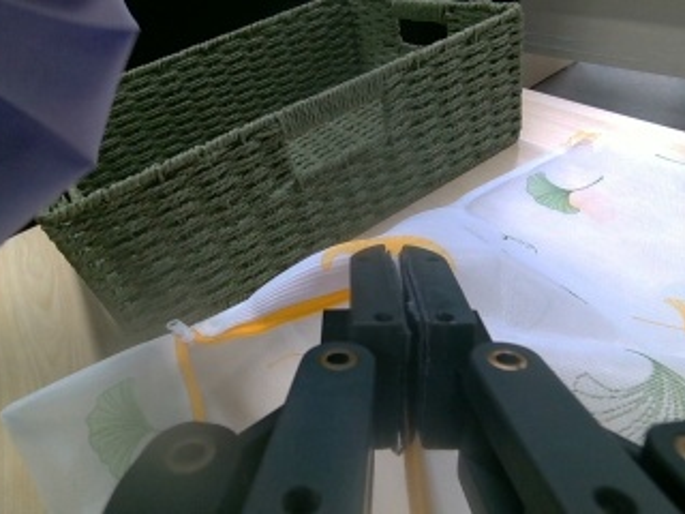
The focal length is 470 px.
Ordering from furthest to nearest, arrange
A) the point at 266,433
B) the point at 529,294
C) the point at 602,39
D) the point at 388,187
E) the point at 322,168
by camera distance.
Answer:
the point at 602,39 > the point at 388,187 > the point at 322,168 > the point at 529,294 > the point at 266,433

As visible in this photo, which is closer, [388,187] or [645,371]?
[645,371]

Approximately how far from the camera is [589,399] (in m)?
0.237

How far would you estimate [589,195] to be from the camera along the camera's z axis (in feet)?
1.164

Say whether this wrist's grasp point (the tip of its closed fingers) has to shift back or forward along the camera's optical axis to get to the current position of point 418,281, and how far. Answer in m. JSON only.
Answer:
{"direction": "back", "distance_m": 0.021}

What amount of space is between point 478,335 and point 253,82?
1.700ft

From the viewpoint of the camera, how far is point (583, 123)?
1.429ft

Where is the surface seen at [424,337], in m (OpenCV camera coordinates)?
(0.014, 0.013, 0.077)

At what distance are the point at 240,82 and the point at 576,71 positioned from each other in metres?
1.482

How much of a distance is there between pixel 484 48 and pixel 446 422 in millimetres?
358

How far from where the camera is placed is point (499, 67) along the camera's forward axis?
0.381 m

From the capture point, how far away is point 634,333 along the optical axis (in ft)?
0.853

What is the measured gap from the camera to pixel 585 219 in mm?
336

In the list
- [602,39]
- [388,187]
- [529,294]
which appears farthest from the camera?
[602,39]

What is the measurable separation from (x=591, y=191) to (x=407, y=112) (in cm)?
15.6

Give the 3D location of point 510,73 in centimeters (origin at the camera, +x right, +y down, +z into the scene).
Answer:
(14.3, -15.6, 39.2)

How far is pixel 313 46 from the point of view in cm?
55.3

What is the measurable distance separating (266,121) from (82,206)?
11.9 centimetres

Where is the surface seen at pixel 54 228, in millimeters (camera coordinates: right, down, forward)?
(-159, -16, 260)

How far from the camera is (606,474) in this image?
4.8 centimetres

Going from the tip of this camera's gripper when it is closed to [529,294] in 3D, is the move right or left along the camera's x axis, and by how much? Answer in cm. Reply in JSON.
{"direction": "right", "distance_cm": 10.9}

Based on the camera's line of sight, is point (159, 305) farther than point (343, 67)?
No

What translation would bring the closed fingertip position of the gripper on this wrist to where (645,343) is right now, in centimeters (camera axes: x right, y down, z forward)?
(15.7, 4.2, 14.1)

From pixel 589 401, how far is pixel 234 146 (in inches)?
9.82

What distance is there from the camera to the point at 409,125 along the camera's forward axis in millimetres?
359

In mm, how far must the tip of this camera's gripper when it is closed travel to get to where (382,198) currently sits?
271

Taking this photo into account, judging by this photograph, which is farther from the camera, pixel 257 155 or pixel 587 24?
pixel 587 24
